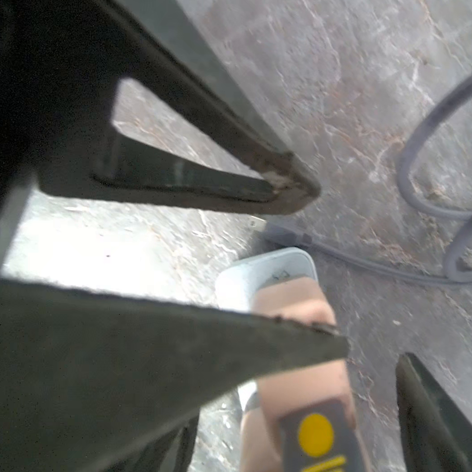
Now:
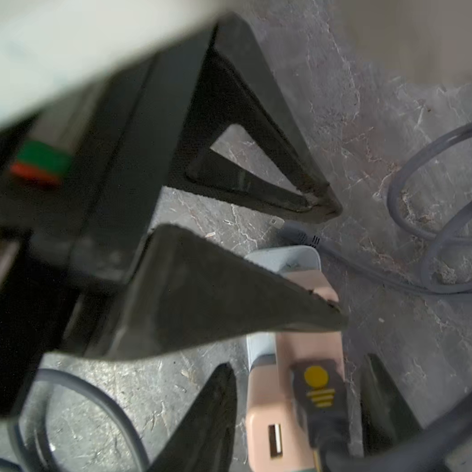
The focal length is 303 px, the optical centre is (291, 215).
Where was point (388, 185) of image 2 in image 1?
[387, 161]
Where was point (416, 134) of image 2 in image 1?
[413, 94]
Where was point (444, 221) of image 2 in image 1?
[460, 195]
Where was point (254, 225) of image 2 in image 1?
[231, 233]
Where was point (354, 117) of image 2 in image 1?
[335, 84]
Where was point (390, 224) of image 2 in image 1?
[395, 207]
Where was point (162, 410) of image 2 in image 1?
hidden
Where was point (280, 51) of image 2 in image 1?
[235, 15]
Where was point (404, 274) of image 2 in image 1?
[418, 265]
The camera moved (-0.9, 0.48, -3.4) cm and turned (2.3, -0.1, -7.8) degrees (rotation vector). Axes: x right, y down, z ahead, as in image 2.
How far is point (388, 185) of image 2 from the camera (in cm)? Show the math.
Match in image 1: (387, 161)
Lens distortion: small
Corrected for the turn = (387, 161) rotated by (-2.3, 0.1, 7.8) degrees = (393, 187)
Shift in x = 393 - 388 = 5 px, too small to triangulate
Depth by eye ~ 19.8 cm
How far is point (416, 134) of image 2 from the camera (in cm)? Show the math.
Match in image 1: (413, 94)
Lens distortion: small, but non-square pixels can throw off triangulation
Depth by eye ~ 20.0 cm
